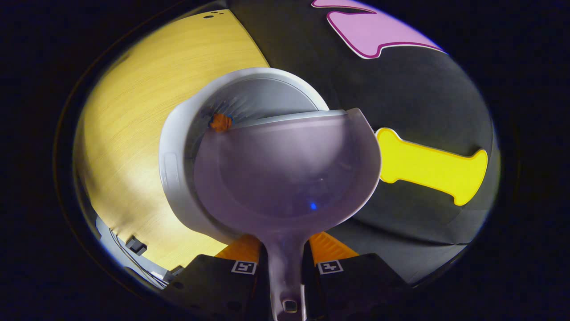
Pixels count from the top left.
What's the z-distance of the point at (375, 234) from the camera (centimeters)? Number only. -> 36.7
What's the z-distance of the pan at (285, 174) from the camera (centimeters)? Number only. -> 16.8
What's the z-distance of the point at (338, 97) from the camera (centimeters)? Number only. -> 29.1
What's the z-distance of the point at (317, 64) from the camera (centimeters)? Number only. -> 25.7
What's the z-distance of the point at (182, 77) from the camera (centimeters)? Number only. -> 18.2
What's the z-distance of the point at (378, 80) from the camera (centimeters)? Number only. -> 18.4
